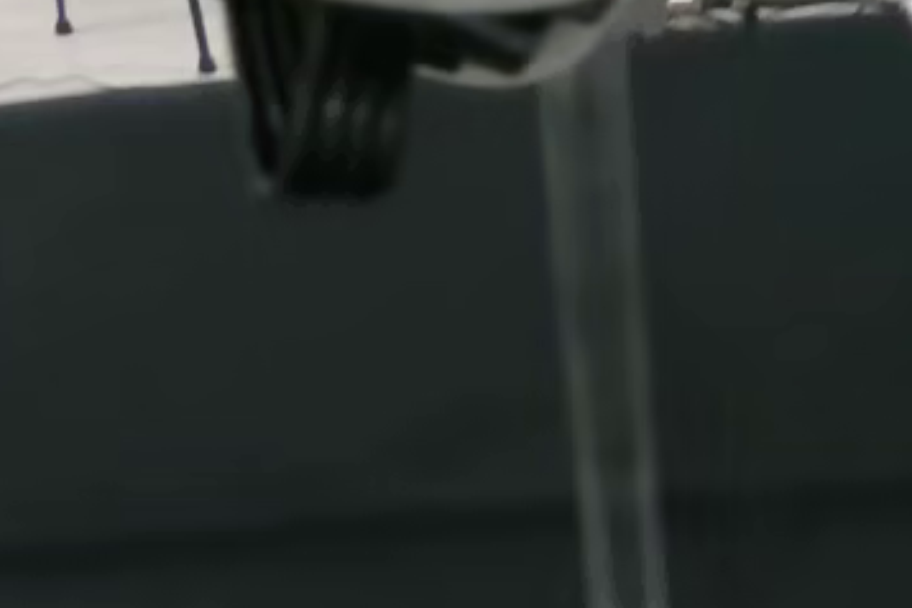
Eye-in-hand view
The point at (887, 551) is 0 centimeters above the work surface.
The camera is 34 centimeters above the work surface.
